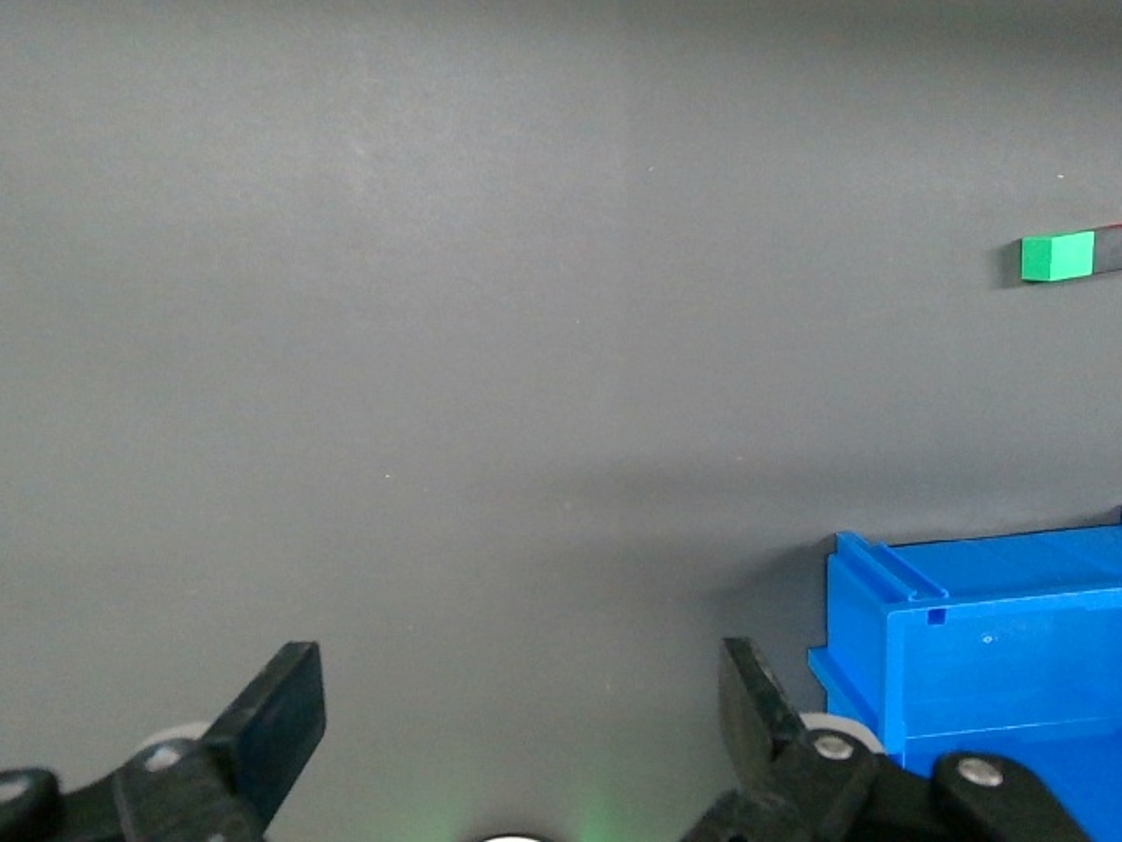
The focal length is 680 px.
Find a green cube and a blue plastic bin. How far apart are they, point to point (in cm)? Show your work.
Green cube: pixel (1054, 255), depth ≈ 54.5 cm
Blue plastic bin: pixel (979, 644), depth ≈ 64.2 cm
Gap in the image plane ≈ 34.6 cm
Depth gap = 64.2 - 54.5 = 9.7 cm
Distance = sqrt(gap in the image plane^2 + depth gap^2) = sqrt(34.6^2 + 9.7^2) = 35.9 cm
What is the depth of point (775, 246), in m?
0.564
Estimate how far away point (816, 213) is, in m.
0.559
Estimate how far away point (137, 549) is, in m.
0.595
